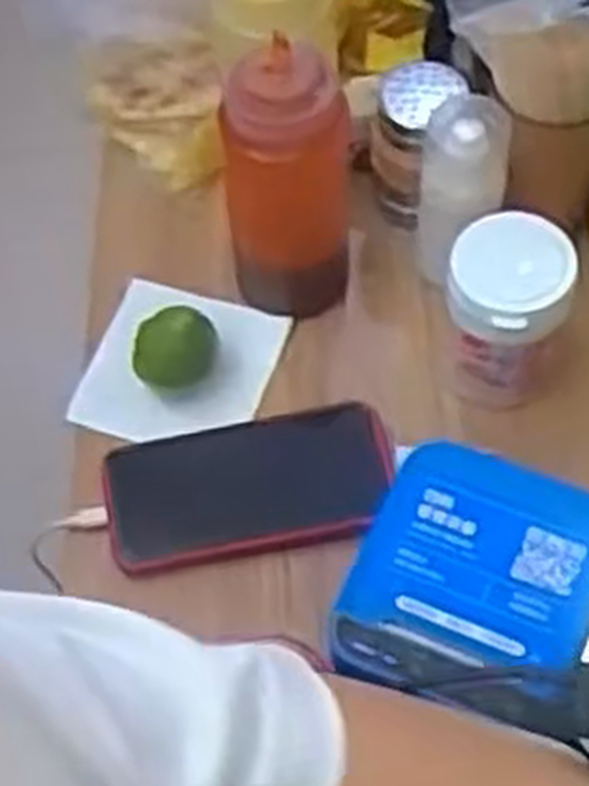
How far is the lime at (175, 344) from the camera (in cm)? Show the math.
Edges: (175, 304), (175, 393)
Real size across the line of sight ≈ 5.1 cm
Apparent size = 393 − 304 = 89 px
Focal length ≈ 1310 px
Depth = focal length × real size / apparent size = 1310 × 5.1 / 89 = 75.1 cm
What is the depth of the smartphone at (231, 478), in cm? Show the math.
Edges: (107, 516), (394, 462)
Real size across the line of sight ≈ 16.2 cm
Apparent size = √((394 − 107)² + (516 − 462)²) = 292 px
Depth = focal length × real size / apparent size = 1310 × 16.2 / 292 = 72.7 cm
